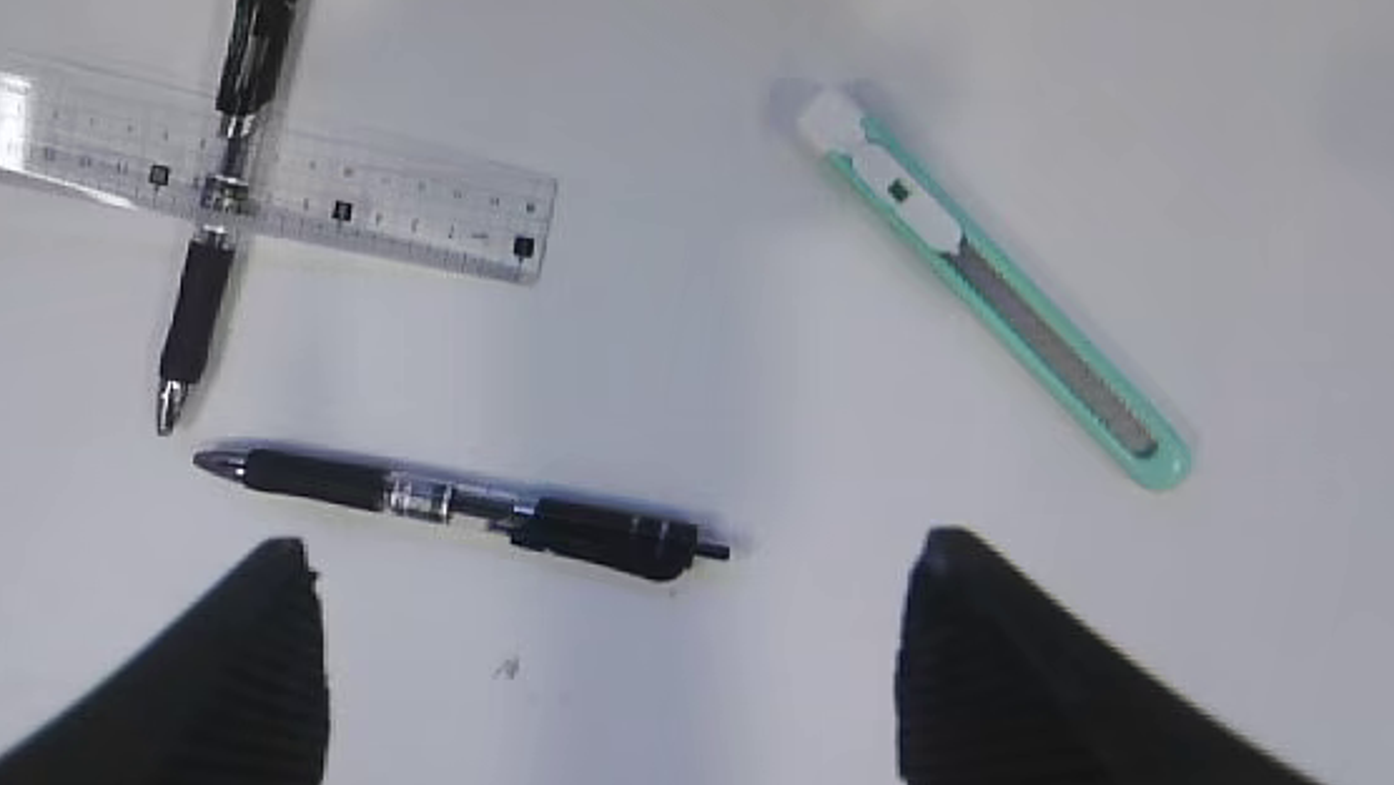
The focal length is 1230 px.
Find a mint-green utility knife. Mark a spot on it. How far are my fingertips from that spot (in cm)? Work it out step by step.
Where the fingertips would meet: pixel (602, 569), depth ≈ 12.1 cm
Mint-green utility knife: pixel (863, 151), depth ≈ 30.5 cm
Ahead = object depth - fingertip depth = 30.5 - 12.1 = 18.4 cm
Right of the fingertips ≈ 6.3 cm
Down from the fingertips ≈ -6.5 cm
Total distance = √(ahead² + right² + down²) = √(18.4² + 6.3² + (-6.5)²) = 20.5 cm
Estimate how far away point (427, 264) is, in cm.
33.4
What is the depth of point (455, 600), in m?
0.334
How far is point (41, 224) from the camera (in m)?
0.353
